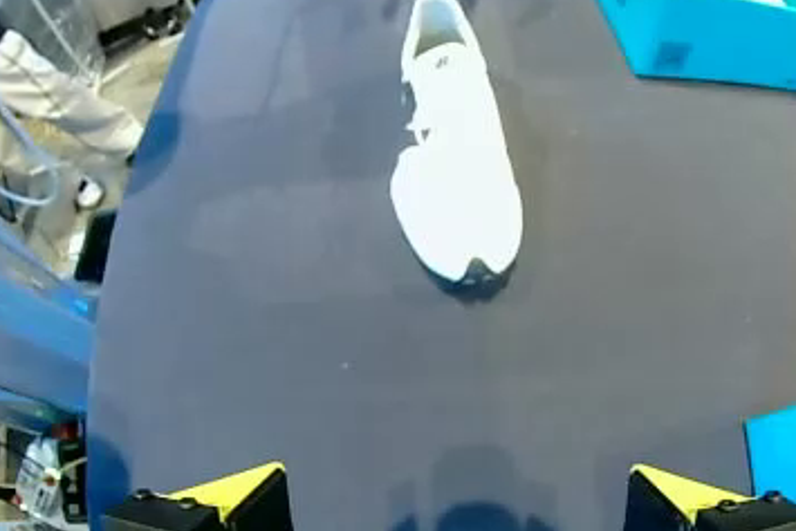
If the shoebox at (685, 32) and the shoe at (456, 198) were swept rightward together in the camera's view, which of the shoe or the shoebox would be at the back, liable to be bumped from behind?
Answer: The shoe.
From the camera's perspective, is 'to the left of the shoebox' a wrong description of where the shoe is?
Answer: No.
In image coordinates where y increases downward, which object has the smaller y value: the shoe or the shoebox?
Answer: The shoebox.
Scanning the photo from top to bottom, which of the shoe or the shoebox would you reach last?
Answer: The shoe.
